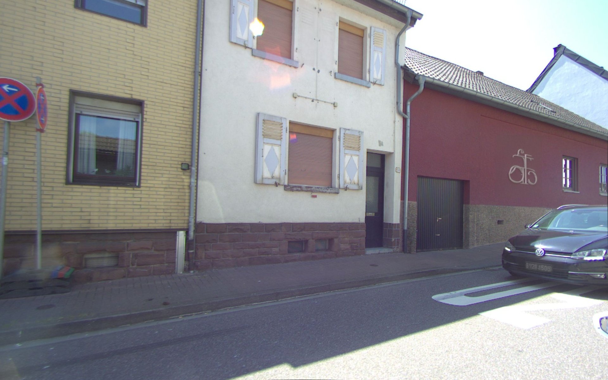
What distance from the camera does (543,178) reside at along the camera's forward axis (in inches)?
502

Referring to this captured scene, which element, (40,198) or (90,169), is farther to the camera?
(90,169)

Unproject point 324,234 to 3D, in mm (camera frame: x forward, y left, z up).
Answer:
(7334, -432, -948)

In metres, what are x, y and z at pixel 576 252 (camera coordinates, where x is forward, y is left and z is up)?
(5.52, -4.79, -1.03)

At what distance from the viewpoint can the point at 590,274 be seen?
5356mm

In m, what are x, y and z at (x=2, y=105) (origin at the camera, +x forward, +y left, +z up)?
(4.40, 4.29, 1.17)

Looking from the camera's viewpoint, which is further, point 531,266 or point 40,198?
point 531,266

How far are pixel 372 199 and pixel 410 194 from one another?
1.08 meters

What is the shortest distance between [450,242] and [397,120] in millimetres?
4247

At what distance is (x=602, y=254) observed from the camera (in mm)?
5403

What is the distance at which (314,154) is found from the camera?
24.6 ft

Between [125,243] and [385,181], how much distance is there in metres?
6.34

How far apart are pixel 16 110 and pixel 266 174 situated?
4.03 meters

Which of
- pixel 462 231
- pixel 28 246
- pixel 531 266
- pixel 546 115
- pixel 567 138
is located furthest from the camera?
pixel 567 138

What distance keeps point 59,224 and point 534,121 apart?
1526 cm

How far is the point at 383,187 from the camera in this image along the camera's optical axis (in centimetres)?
874

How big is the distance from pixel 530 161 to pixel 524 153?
38cm

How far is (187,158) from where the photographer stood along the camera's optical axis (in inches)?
230

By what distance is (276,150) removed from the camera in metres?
6.76

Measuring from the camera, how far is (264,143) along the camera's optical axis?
21.7 feet

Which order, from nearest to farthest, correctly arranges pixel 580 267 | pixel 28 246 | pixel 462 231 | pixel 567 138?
1. pixel 28 246
2. pixel 580 267
3. pixel 462 231
4. pixel 567 138

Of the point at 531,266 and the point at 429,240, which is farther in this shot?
the point at 429,240

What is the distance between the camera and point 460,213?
10.2 metres
